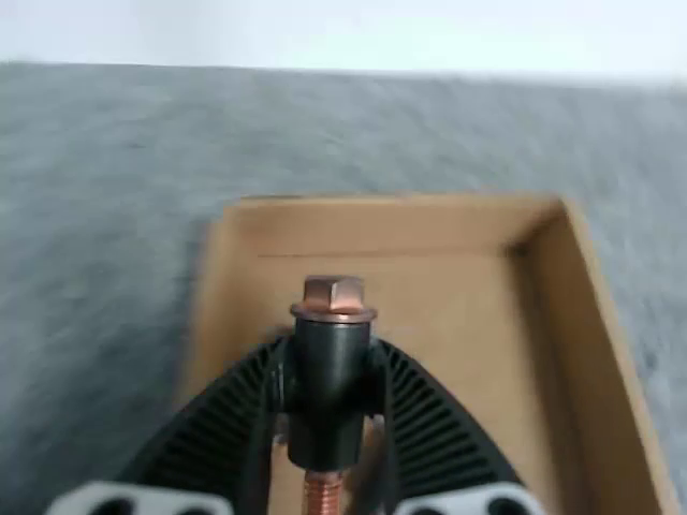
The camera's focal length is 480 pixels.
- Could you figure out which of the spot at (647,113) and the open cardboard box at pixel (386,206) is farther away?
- The spot at (647,113) is the more distant one.
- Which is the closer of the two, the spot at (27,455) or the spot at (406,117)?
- Closer: the spot at (27,455)
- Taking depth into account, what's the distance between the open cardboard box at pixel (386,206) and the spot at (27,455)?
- Around 0.187 m, point to point.
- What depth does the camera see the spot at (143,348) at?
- The depth is 0.226 m.
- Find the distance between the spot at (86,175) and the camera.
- Its depth is about 0.283 m.
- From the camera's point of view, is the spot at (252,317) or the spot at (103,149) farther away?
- The spot at (103,149), by depth.
